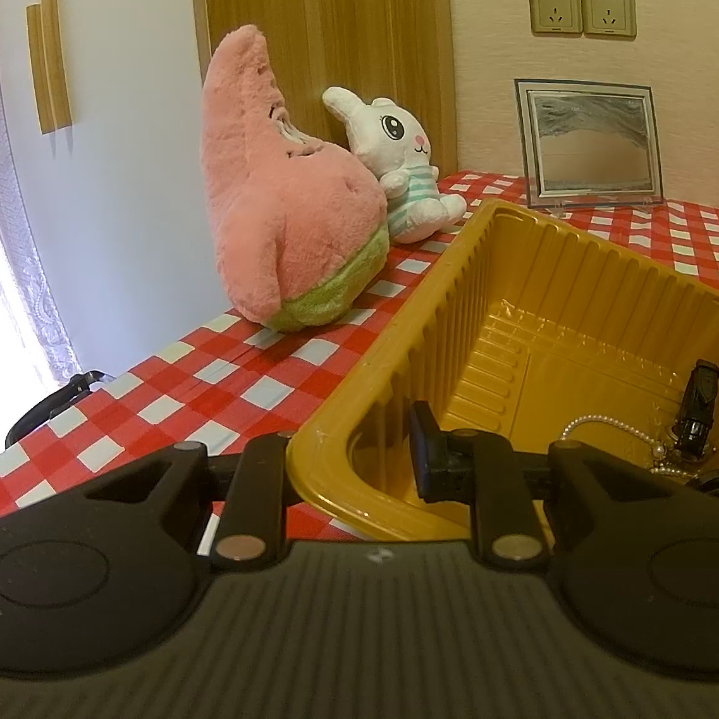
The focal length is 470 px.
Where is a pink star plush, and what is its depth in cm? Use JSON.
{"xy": [279, 200], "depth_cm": 31.7}
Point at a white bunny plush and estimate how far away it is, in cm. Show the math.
Location: (405, 163)
Edges: (368, 101), (435, 233)
Size in pixels = √((435 − 368)² + (233 − 101)²) = 148 px
Real size ≈ 16.2 cm
Distance from the camera = focal length × real size ÷ size in pixels = 470 × 16.2 ÷ 148 = 51.4 cm
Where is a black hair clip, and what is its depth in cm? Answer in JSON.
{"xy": [698, 403], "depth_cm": 21.5}
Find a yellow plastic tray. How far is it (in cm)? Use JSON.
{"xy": [518, 250], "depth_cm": 31.7}
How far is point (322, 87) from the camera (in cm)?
47.9
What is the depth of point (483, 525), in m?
0.068
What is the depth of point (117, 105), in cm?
46.2
